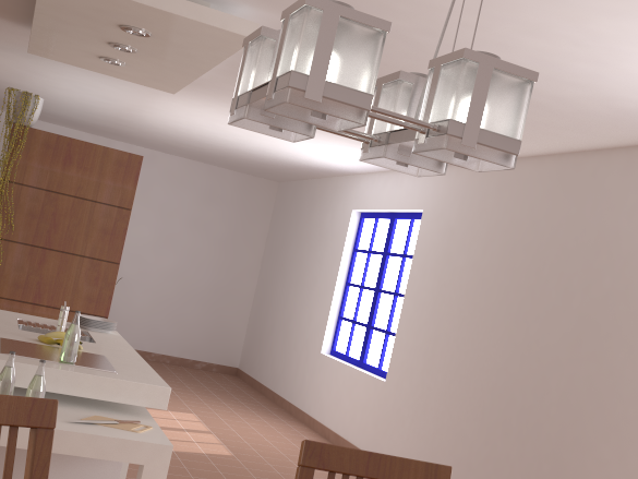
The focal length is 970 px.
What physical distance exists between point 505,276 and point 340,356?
314 cm

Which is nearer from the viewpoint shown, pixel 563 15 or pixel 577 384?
pixel 563 15

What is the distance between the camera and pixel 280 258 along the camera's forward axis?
11.5 metres

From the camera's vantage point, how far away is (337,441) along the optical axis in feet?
27.8

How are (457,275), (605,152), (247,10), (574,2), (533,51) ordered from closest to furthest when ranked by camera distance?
(574,2) < (533,51) < (247,10) < (605,152) < (457,275)

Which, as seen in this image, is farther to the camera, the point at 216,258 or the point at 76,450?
the point at 216,258

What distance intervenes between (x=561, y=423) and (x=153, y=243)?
7.45m

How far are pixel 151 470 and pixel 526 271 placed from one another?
314cm

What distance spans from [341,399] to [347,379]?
197mm

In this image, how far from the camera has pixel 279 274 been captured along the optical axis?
37.4 ft

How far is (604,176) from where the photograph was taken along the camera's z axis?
5498mm

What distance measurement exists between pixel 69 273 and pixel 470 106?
620cm

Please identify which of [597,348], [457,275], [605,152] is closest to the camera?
[597,348]

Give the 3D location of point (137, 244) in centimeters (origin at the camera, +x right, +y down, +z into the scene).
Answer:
(-217, 7, 1185)

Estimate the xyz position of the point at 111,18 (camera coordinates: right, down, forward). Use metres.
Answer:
(-0.94, -1.00, 4.57)

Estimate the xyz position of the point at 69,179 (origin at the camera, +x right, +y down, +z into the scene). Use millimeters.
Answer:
(-1755, -416, 7018)

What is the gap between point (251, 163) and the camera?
10.8 m

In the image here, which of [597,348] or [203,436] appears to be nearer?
[597,348]

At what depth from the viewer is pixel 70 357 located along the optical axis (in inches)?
169

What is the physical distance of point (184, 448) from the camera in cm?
698

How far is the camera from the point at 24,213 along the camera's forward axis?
693 cm

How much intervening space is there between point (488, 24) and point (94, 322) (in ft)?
10.7

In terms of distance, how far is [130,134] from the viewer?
10.8m
